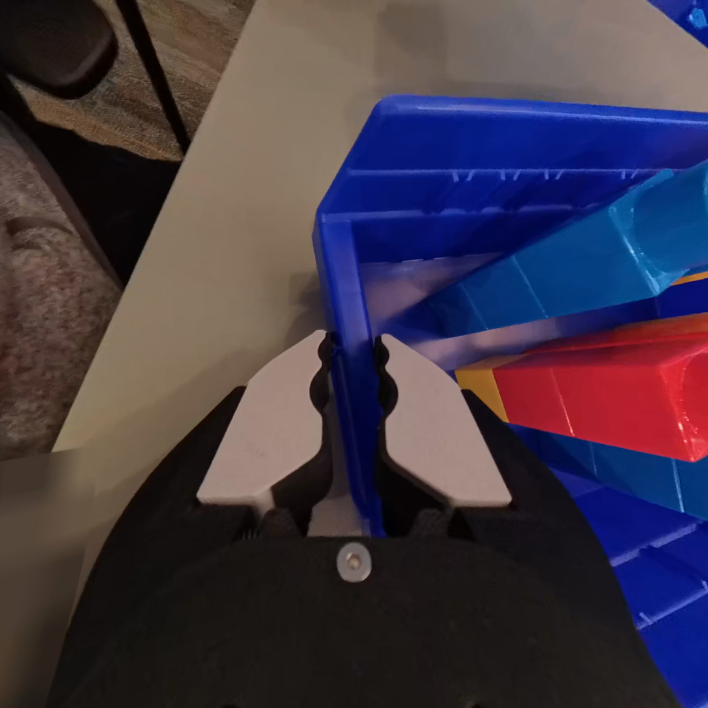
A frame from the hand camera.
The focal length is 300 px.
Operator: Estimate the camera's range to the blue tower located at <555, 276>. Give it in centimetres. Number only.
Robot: 11.6
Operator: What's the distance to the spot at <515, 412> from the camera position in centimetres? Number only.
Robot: 15.6
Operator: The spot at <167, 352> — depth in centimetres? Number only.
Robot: 16.1
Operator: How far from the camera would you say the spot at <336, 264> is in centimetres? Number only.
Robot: 13.5
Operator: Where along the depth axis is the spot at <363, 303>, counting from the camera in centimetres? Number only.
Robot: 13.7
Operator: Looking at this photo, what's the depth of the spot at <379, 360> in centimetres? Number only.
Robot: 12.4
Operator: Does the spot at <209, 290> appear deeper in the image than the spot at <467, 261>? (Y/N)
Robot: N
